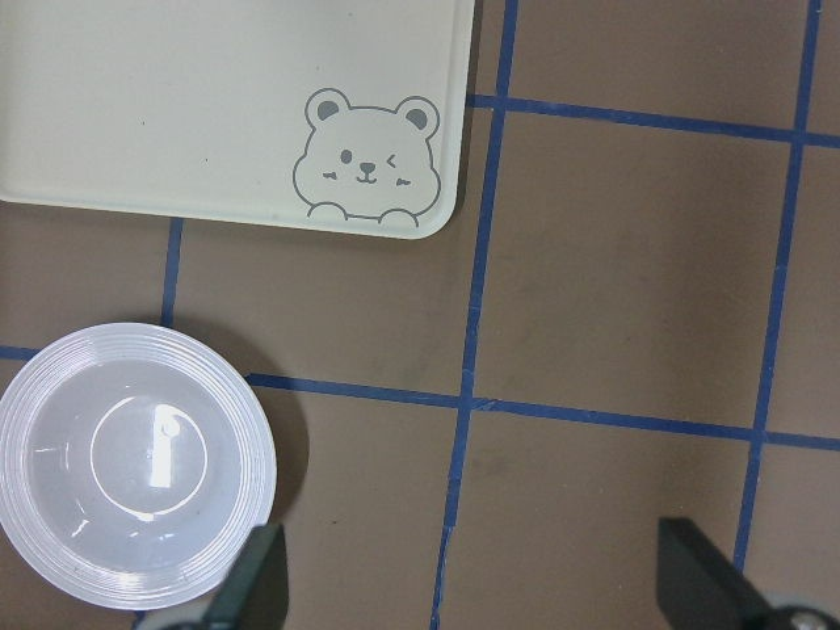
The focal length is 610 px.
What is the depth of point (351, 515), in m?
0.500
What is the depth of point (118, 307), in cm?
49.1
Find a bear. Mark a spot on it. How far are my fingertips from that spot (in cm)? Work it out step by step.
Where the fingertips would meet: pixel (467, 534), depth ≈ 16.0 cm
Bear: pixel (365, 164), depth ≈ 48.1 cm
Forward = object depth − fingertip depth = 48.1 − 16.0 = 32.1 cm
Right of the fingertips ≈ -5.7 cm
Down from the fingertips ≈ -17.6 cm
Total distance = √(forward² + right² + down²) = √(32.1² + (-5.7)² + (-17.6)²) = 37.0 cm
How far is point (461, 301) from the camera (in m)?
0.489
